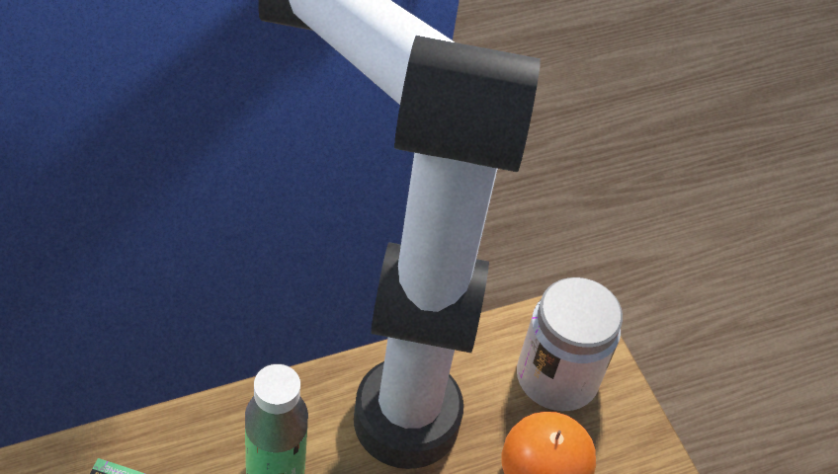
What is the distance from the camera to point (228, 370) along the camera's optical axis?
157.7cm

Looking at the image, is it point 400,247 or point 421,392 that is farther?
point 421,392

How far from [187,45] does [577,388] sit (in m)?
0.47

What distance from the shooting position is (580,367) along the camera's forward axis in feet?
2.99

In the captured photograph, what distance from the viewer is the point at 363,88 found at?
1.25m

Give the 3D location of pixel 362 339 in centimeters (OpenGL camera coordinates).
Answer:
(-7.6, -13.6, -164.2)

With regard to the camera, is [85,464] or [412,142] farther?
[85,464]

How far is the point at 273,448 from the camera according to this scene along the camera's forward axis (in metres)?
0.83

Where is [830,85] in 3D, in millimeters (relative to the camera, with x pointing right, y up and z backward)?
(703, 259, -2108)

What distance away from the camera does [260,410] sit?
0.81 m

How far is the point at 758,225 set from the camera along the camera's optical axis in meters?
1.90

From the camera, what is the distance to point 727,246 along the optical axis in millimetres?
1869

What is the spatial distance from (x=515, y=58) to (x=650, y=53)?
152.2 centimetres

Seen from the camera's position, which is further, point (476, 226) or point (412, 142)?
point (476, 226)

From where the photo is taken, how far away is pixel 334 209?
1.39m

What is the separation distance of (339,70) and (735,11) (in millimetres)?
1202

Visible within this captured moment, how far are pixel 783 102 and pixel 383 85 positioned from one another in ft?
4.91

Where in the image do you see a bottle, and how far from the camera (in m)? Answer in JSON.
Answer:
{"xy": [276, 424], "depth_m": 0.812}
